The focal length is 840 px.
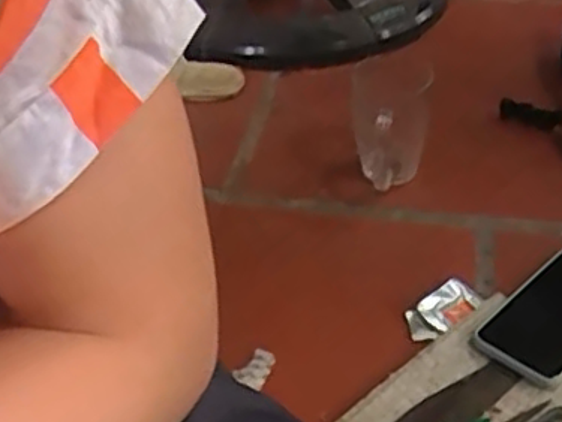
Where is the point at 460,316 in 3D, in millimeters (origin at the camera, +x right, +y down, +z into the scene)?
(152, 89, 701)

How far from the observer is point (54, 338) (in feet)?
0.897

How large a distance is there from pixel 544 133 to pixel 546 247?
0.164m

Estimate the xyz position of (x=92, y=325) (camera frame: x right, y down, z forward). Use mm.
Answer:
(-59, 36, 273)

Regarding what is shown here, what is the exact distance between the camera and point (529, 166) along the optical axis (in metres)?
0.876

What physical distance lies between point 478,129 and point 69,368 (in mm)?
734

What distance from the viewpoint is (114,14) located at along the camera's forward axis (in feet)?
0.758

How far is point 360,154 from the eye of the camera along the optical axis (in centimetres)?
84.7

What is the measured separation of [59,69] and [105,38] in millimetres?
16

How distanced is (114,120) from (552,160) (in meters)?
0.708

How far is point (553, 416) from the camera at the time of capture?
613mm

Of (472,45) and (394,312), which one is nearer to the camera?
(394,312)

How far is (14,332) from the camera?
27.3cm

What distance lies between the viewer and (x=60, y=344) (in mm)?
273

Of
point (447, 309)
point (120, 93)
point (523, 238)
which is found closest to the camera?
point (120, 93)

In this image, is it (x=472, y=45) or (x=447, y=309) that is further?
(x=472, y=45)

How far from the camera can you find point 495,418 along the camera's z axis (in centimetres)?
61.6

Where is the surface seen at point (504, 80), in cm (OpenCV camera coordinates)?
(26.3, -15.5, 97.3)

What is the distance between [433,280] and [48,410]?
506mm

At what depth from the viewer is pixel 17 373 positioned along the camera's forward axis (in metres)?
0.267

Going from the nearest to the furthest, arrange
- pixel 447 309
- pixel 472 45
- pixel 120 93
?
1. pixel 120 93
2. pixel 447 309
3. pixel 472 45

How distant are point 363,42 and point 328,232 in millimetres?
352
